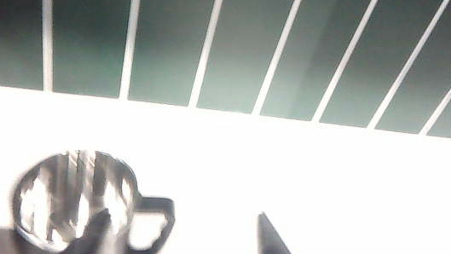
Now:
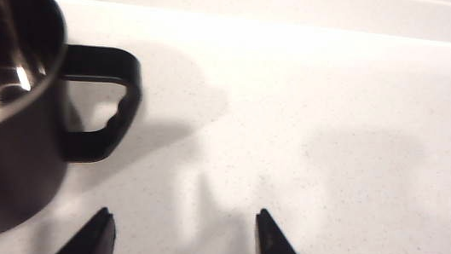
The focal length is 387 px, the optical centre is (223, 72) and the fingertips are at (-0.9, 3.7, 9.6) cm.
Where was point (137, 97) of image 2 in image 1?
[172, 222]
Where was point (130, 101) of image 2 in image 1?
[169, 225]
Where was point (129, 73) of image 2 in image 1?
[168, 208]
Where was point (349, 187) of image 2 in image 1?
out of view
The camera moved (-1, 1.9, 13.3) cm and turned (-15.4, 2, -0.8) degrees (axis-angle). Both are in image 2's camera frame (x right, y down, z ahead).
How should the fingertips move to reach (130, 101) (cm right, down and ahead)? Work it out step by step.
In image 1: (169, 225)
Lens distortion: small
With the camera's turn undone = (169, 225) rotated by (15.4, -2, 0.8) degrees = (158, 114)
Parallax in x = 158 - 130 = 28 px
Pixels from centre = 158 - 223 = -65 px
Depth = (focal length * move right - pixels from centre * move ahead) / parallax = (387 * (-1) - (-65) * 13.3) / 28 = (-387 - (-864.5)) / 28 = 477.5 / 28 = 17.1 cm
Right of the camera = (x - centre x) * depth / focal length = (130 - 223) * 17.1 / 387 = -4.1 cm
Down from the camera = (y - centre y) * depth / focal length = (101 - 72) * 17.1 / 387 = 1.3 cm
Offset = (right, down, depth) - fingertips = (-4.1, 1.3, 17.1) - (-0.9, 3.7, 9.6) = (-3.2, -2.4, 7.5) cm
Would closing now pinch that exact spot? no
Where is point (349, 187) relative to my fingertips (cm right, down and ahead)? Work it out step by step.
In image 1: out of view, so can't triangulate
Depth by eye: about 27.2 cm
Right of the camera = (x - centre x) * depth / focal length = (349 - 223) * 27.2 / 387 = 8.9 cm
Down from the camera = (y - centre y) * depth / focal length = (187 - 72) * 27.2 / 387 = 8.1 cm
Offset = (right, down, depth) - fingertips = (8.9, 8.1, 27.2) - (-0.9, 3.7, 9.6) = (9.8, 4.4, 17.6) cm
Would closing now pinch that exact spot? no
